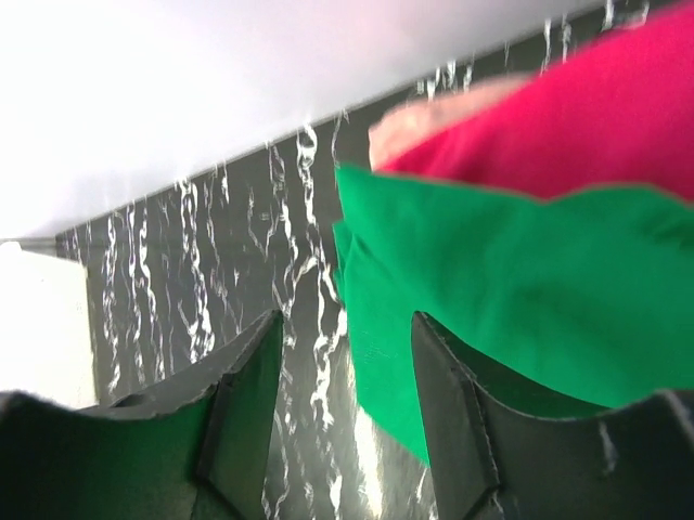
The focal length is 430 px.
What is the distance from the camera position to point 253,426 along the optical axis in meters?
0.104

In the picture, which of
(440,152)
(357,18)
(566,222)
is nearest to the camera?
(566,222)

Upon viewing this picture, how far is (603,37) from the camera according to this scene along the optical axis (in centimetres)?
24.6

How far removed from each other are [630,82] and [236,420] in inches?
7.31

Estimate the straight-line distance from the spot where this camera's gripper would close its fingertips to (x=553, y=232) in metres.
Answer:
0.086

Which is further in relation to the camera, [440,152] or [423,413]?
[440,152]

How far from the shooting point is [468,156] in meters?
0.206

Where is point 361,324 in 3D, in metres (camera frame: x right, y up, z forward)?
(0.006, -0.033, 0.235)

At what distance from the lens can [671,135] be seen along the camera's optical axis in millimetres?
157

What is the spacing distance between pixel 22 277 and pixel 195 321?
0.366 meters

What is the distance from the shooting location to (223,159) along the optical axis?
47.7cm

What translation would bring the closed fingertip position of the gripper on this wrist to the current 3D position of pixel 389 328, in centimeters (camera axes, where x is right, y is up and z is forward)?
(2.2, -1.4, 7.5)

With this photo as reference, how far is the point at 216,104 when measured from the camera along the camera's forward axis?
33.5 centimetres

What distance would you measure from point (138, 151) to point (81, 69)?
0.166m

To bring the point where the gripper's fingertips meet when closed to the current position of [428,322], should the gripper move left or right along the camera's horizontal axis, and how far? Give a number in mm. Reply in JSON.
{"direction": "right", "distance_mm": 26}

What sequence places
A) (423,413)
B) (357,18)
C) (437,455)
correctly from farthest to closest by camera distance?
1. (357,18)
2. (423,413)
3. (437,455)

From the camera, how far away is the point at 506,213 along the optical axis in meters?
0.165

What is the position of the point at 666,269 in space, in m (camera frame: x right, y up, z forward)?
(0.112, -0.002, 0.149)

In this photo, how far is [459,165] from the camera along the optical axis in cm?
20.9

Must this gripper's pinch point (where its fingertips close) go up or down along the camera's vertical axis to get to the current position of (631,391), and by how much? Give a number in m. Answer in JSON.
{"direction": "down", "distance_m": 0.029}

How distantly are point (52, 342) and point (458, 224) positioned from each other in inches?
30.99

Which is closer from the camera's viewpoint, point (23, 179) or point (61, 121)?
point (61, 121)

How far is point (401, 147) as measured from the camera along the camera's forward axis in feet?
0.900

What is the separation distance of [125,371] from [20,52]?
1.824 feet

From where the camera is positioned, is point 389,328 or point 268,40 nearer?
point 389,328

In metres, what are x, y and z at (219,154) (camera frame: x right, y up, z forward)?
(-0.143, 0.120, 0.459)

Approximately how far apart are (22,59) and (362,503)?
1.345ft
